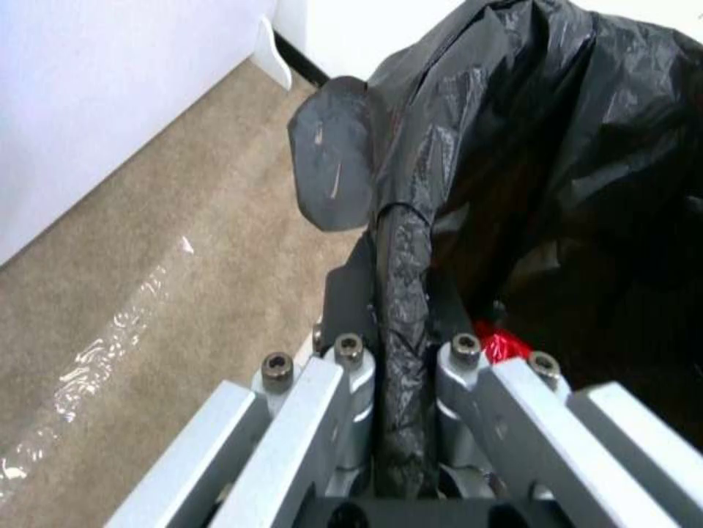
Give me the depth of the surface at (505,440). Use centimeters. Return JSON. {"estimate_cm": 7.8}
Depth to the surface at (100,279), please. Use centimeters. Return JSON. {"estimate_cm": 57.9}
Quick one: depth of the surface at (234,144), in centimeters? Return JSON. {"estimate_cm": 87.4}
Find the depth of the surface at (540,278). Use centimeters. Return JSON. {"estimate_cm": 21.3}
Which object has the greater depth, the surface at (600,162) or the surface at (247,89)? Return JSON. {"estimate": "surface at (247,89)"}
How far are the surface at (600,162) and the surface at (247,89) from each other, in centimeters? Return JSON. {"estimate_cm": 98.7}
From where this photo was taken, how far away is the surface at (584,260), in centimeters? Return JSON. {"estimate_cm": 20.6}
